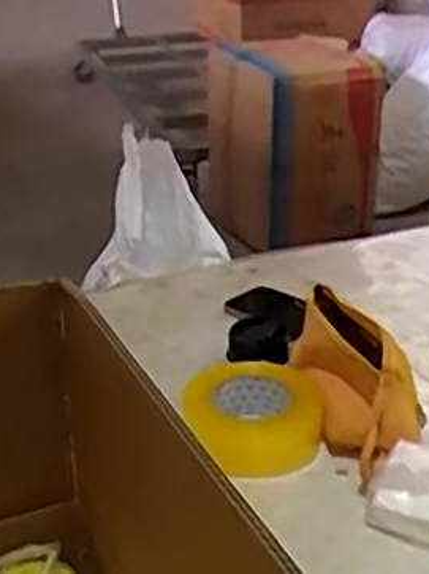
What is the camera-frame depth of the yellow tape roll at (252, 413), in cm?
91.3
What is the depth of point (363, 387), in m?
0.870
